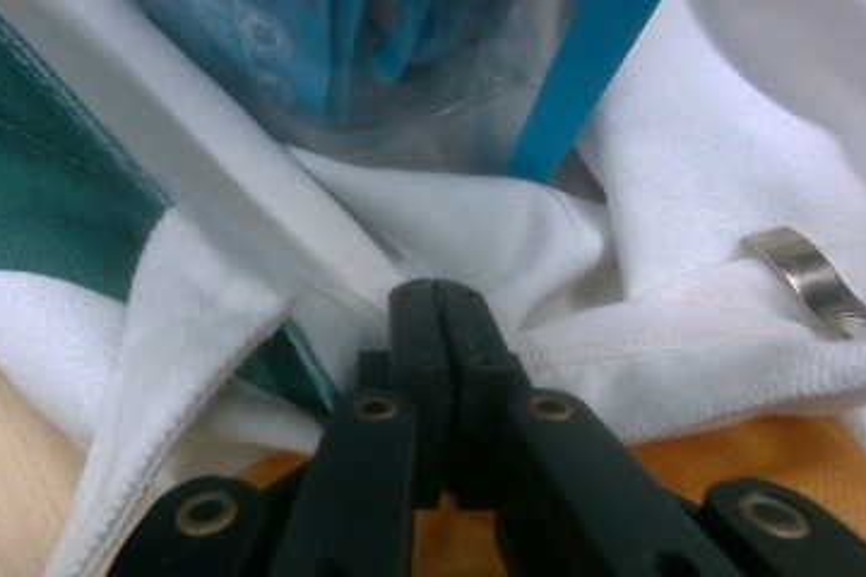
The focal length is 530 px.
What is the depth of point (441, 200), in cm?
14.8
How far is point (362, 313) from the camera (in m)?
0.121
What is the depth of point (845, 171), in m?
0.165
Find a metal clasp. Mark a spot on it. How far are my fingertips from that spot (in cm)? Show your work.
Where the fingertips would meet: at (423, 318), depth ≈ 11.2 cm
Metal clasp: at (814, 280), depth ≈ 14.0 cm
Ahead = object depth − fingertip depth = 14.0 − 11.2 = 2.8 cm
Right of the fingertips ≈ 10.8 cm
Down from the fingertips ≈ -0.9 cm
Total distance = √(ahead² + right² + down²) = √(2.8² + 10.8² + (-0.9)²) = 11.2 cm
